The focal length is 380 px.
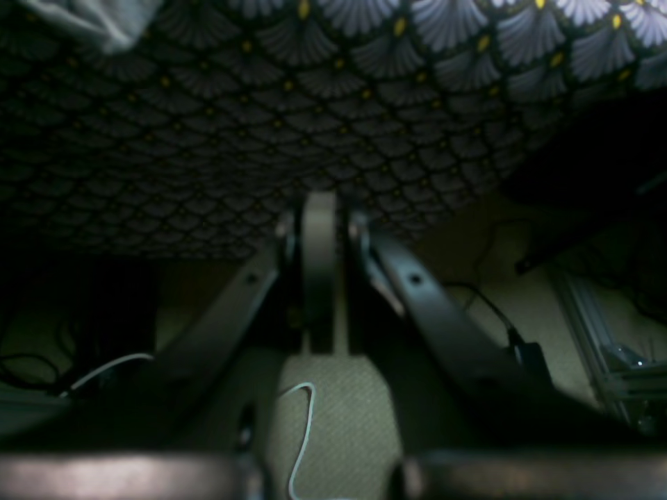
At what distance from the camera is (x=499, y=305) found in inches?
37.44

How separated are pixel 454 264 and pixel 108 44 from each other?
3.114 feet

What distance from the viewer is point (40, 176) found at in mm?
301

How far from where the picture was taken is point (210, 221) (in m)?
0.40

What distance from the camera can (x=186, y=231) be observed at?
1.331ft

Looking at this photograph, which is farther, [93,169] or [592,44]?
[93,169]

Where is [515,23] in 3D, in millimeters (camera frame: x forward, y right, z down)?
(153, 74, -92)

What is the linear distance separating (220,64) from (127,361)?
2.230ft

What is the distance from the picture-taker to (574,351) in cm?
93.4

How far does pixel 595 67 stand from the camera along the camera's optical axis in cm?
16.8

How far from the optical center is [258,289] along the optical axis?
0.08 m

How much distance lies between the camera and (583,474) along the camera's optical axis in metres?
0.04

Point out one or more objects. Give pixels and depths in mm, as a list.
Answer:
- T-shirt (99, 21): 114 mm

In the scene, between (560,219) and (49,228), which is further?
(560,219)

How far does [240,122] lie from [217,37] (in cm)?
6.7

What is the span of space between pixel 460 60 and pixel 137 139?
0.19 meters

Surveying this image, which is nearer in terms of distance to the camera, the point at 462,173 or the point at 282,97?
the point at 282,97

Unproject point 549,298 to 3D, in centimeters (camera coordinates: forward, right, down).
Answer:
(98.6, 56.5, 12.8)
